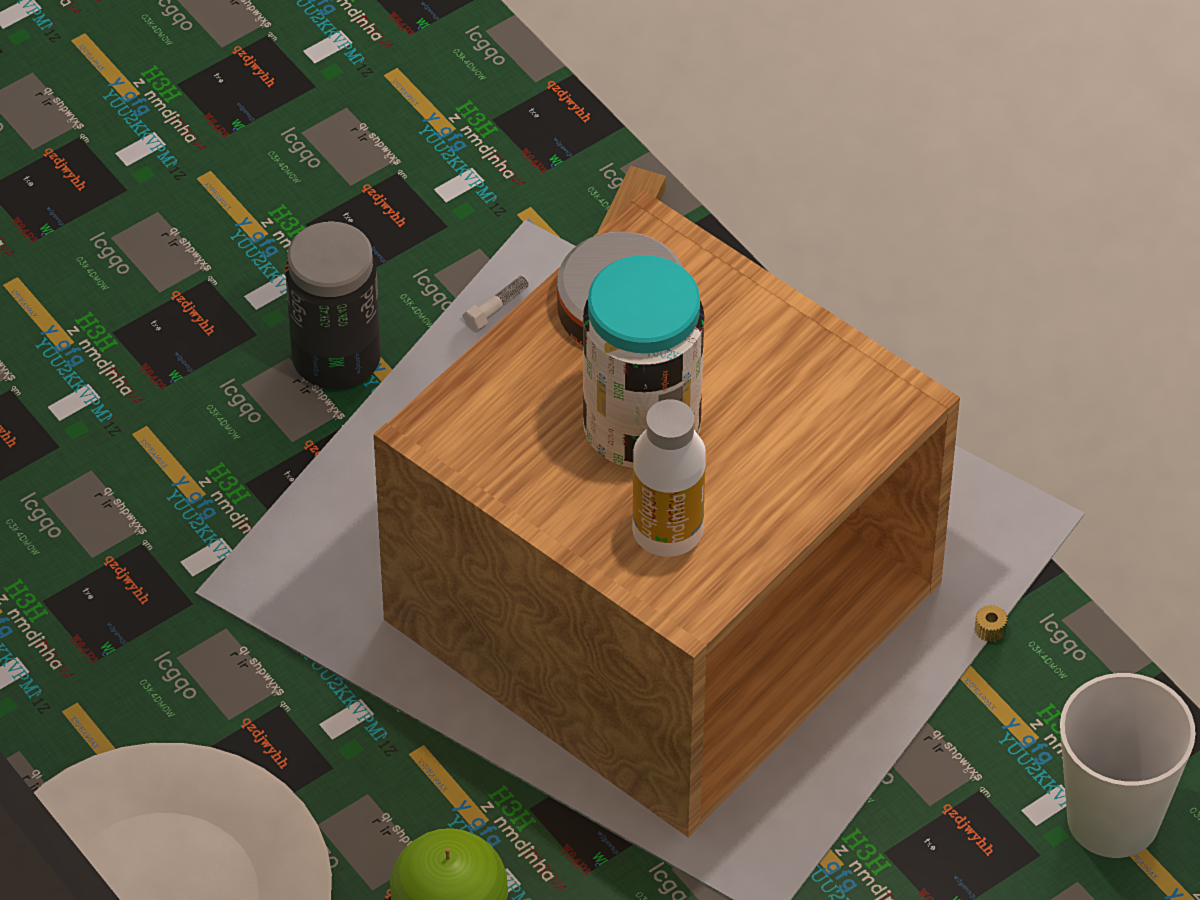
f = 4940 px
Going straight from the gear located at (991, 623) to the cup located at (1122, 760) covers 0.14 metres.
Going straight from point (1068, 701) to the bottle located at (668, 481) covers 0.32 metres.
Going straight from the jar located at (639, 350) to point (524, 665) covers 0.29 metres.
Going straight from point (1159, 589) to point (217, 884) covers 1.25 metres.
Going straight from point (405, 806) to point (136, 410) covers 0.39 metres.
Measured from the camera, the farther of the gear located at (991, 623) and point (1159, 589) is point (1159, 589).
